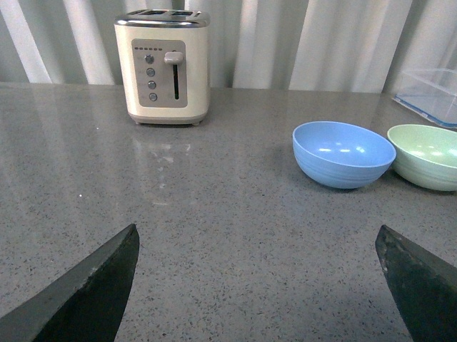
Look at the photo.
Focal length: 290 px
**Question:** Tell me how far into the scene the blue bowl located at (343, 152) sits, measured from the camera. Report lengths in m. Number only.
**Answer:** 0.442

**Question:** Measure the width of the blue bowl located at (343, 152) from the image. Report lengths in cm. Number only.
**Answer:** 12.0

